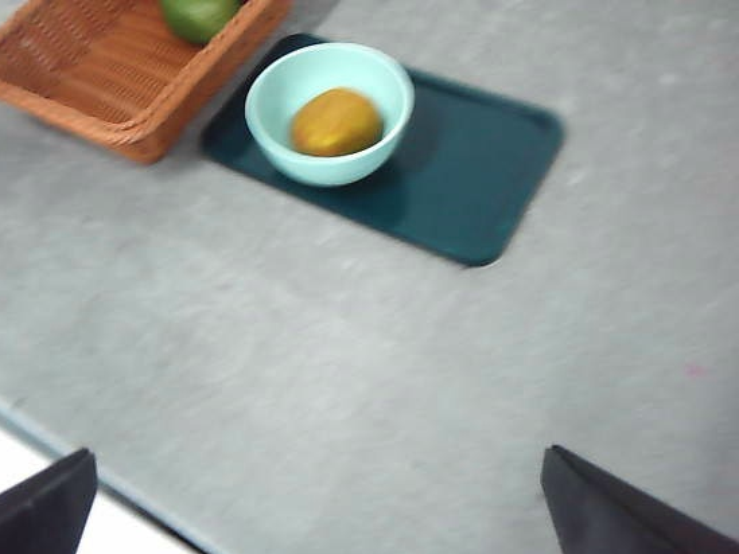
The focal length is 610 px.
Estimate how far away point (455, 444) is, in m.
0.38
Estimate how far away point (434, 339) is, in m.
0.41
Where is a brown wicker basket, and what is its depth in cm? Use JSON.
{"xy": [108, 69], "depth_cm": 55.5}
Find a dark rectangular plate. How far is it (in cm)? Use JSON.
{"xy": [477, 162], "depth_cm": 47.8}
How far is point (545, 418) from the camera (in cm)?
38.2
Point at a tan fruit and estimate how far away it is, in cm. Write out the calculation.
Location: (335, 121)
Edge pixels: (291, 122), (381, 122)
Apparent span = 381 − 291 = 90 px
True span ≈ 6.9 cm
Depth = focal length × true span ÷ apparent span = 610 × 6.9 ÷ 90 = 46.8 cm
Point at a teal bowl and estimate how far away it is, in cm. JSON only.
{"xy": [329, 174], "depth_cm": 44.6}
